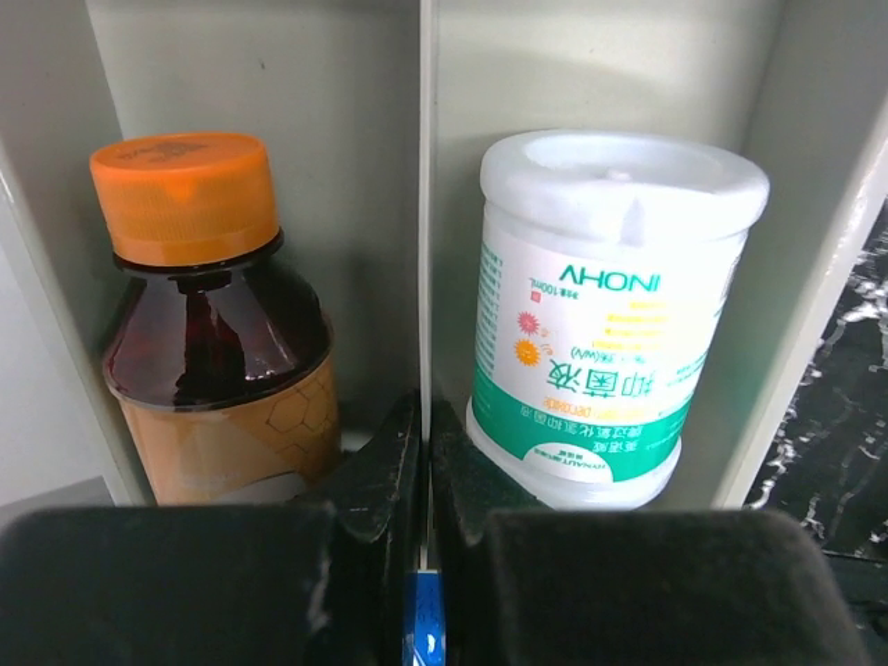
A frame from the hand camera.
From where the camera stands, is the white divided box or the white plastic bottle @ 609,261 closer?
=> The white plastic bottle.
